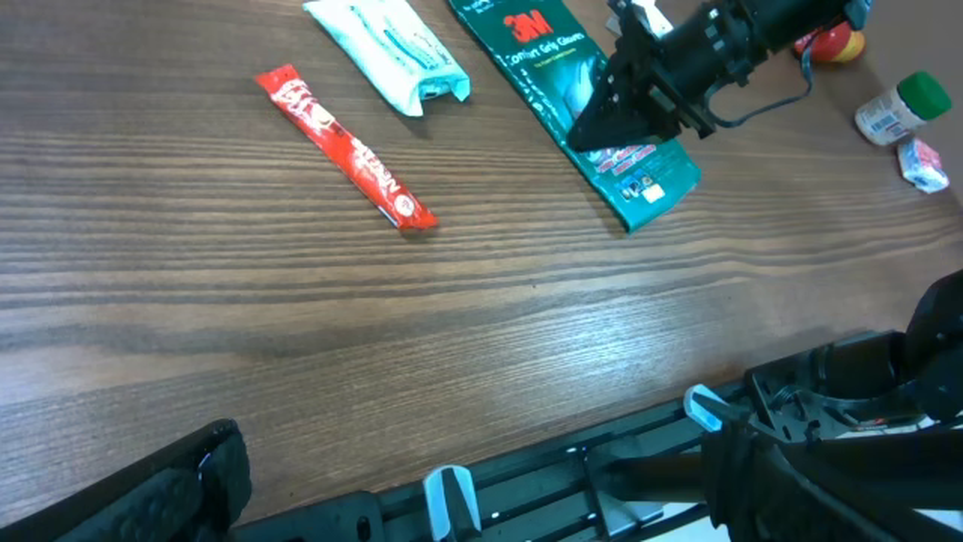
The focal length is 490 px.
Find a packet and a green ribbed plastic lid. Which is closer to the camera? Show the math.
Packet: pixel (352, 157), depth ≈ 33.1 cm
Green ribbed plastic lid: pixel (924, 95), depth ≈ 62.4 cm
Comparison: 33.1 < 62.4
Answer: packet
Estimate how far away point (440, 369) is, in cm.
31.2
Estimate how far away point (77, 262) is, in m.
0.257
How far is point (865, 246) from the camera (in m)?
0.574
